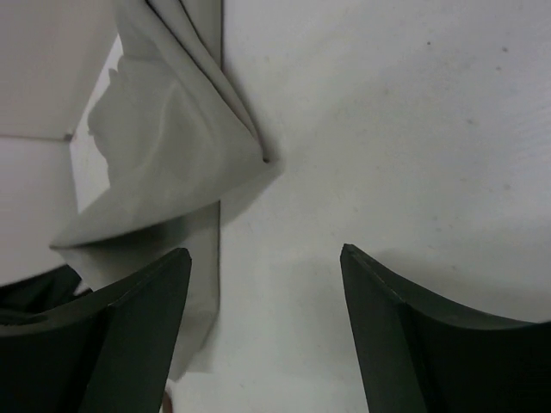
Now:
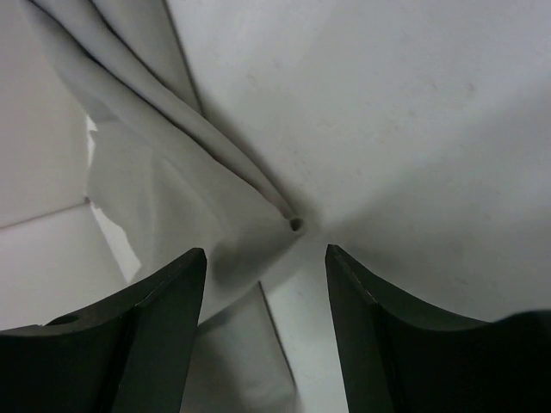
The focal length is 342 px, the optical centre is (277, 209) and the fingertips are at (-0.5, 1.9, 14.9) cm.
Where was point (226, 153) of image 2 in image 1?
[230, 97]
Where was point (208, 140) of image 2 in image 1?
[223, 88]
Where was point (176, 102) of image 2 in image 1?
[207, 56]
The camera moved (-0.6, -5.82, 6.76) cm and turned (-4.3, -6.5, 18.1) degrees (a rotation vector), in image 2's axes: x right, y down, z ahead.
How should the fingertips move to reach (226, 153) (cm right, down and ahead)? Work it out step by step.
Same point in image 1: (230, 97)
Lens distortion: small
Without the rotation = (230, 97) rotated by (4.3, 6.5, -18.1) degrees = (231, 85)
Disparity in y = 85 - 153 = -68 px
Pixels from centre = 85 - 209 = -124 px
Depth = (focal length × move down - pixels from centre × move ahead) / disparity = (342 × (-5.82) - (-124) × 6.76) / (-68) = (-1990.44 - (-838.24)) / (-68) = -1152.2 / (-68) = 16.9 cm
Right of the camera = (x - centre x) × depth / focal length = (226 - 277) × 16.9 / 342 = -2.5 cm
Down from the camera = (y - centre y) × depth / focal length = (153 - 209) × 16.9 / 342 = -2.8 cm
From the fingertips = (right, down, depth) - fingertips = (-2.5, -2.8, 16.9) - (-0.5, 1.9, 14.9) = (-2.0, -4.7, 2.0) cm
Between the fingers? no
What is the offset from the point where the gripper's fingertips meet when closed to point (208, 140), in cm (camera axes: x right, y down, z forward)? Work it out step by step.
Same point in image 1: (223, 88)
Lens distortion: small
Without the rotation = (223, 88) rotated by (4.3, 6.5, -18.1) degrees = (222, 78)
Disparity in y = 78 - 140 = -62 px
Pixels from centre = 78 - 209 = -131 px
Depth = (focal length × move down - pixels from centre × move ahead) / disparity = (342 × (-5.82) - (-131) × 6.76) / (-62) = (-1990.44 - (-885.56)) / (-62) = -1104.88 / (-62) = 17.8 cm
Right of the camera = (x - centre x) × depth / focal length = (208 - 277) × 17.8 / 342 = -3.6 cm
Down from the camera = (y - centre y) × depth / focal length = (140 - 209) × 17.8 / 342 = -3.6 cm
From the fingertips = (right, down, depth) - fingertips = (-3.6, -3.6, 17.8) - (-0.5, 1.9, 14.9) = (-3.1, -5.5, 2.9) cm
Between the fingers? no
